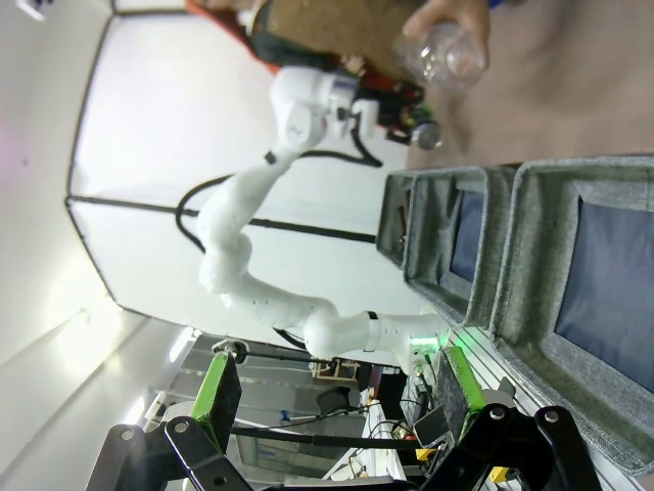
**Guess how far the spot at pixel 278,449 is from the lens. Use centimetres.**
280.0 cm

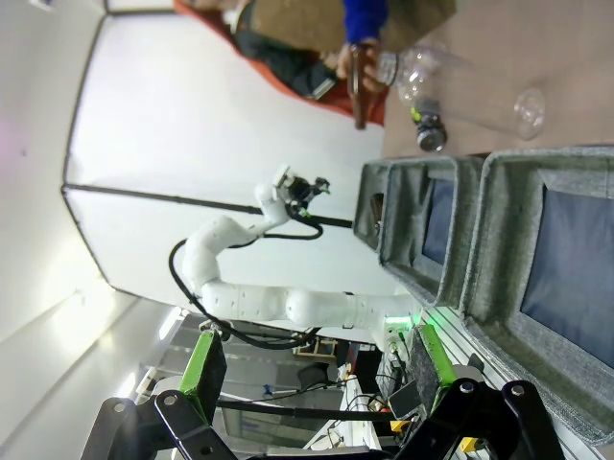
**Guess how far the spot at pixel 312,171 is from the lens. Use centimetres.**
143.6 cm

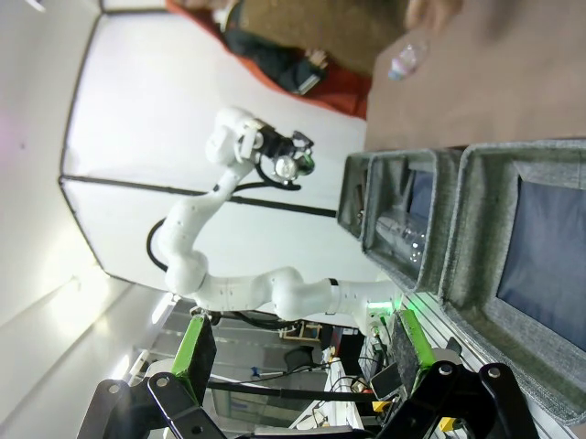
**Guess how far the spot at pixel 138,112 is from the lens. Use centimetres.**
138.8 cm

